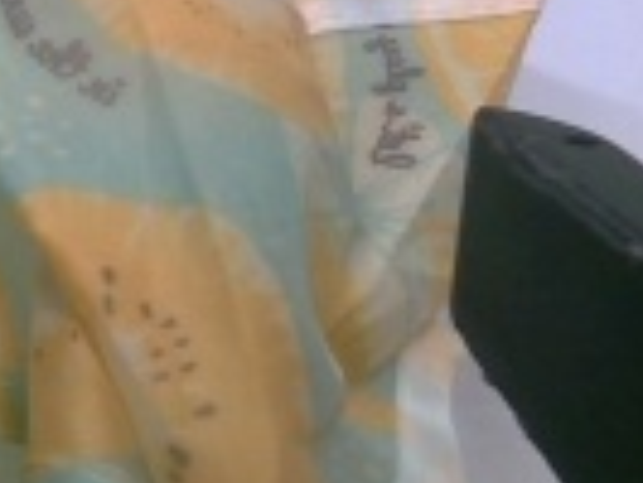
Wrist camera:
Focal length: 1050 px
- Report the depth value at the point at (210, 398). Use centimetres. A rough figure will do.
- That's 12cm.
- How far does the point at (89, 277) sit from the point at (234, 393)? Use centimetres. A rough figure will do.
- roughly 2cm
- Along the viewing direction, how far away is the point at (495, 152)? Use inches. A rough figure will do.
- Depth: 4in.
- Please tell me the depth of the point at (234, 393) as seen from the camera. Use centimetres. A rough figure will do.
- Approximately 12cm.
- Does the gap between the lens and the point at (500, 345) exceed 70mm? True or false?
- True
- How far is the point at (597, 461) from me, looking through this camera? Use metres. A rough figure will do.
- It's 0.09m away.
